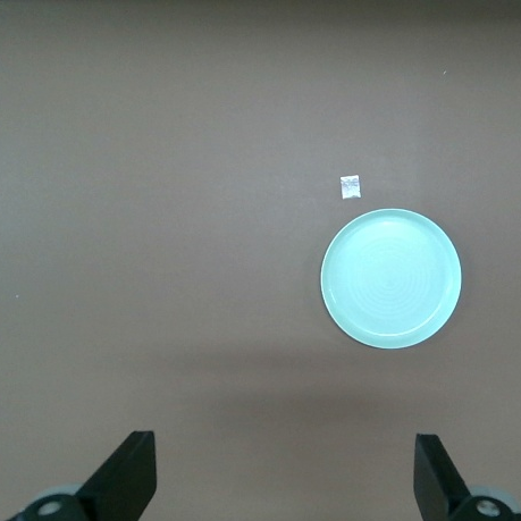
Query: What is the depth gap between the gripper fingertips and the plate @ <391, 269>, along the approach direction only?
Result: It's 429 millimeters.
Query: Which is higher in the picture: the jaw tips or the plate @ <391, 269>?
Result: The plate @ <391, 269> is higher in the picture.
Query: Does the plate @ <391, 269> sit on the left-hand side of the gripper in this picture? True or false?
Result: False.
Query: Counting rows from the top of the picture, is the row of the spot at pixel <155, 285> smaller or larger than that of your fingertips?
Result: The row number is smaller for the spot at pixel <155, 285>.
